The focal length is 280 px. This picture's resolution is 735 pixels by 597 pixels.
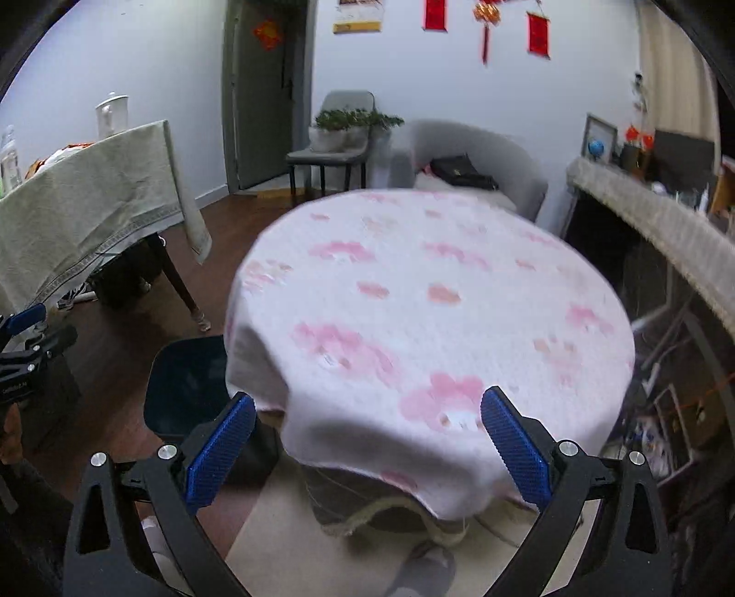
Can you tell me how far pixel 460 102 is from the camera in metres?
1.261

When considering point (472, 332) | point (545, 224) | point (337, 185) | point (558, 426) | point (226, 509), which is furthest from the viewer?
point (337, 185)

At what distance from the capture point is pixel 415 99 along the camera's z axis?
1335 millimetres

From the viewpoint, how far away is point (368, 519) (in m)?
0.274

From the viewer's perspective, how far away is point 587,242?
1218 mm

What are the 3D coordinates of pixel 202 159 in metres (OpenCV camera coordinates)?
(-1.324, -1.215, 1.756)

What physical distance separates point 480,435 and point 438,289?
147mm

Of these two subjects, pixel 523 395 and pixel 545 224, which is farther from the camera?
pixel 545 224

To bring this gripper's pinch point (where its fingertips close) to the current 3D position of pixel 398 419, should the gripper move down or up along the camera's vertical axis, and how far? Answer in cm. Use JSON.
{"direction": "down", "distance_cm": 2.7}

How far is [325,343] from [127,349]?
1.085 m

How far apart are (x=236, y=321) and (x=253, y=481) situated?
52.6 centimetres

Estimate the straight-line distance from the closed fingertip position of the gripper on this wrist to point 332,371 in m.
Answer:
0.056

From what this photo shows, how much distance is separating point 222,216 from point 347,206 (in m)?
1.741

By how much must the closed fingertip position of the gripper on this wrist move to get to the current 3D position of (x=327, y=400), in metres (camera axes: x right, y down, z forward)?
(-0.025, 0.019, 0.035)

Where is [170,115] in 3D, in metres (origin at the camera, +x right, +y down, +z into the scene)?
(-1.394, -1.379, 1.268)

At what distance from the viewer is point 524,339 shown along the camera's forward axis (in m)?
0.212

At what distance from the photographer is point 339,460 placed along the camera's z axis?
17.6 cm

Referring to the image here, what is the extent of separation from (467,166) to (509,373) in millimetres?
1442

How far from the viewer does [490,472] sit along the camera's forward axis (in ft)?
0.436

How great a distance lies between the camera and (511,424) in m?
0.081

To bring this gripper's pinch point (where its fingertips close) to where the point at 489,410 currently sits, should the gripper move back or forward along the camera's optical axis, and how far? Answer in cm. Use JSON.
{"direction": "back", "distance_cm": 2.8}

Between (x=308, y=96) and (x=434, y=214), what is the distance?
1773 mm

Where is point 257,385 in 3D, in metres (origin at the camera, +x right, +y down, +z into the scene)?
(-0.110, 0.077, 0.260)

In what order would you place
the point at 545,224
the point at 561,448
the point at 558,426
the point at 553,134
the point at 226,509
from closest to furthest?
the point at 561,448
the point at 558,426
the point at 226,509
the point at 553,134
the point at 545,224

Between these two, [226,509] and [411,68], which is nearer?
[226,509]

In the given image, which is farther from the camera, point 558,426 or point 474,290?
point 474,290

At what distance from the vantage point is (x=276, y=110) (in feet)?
7.200
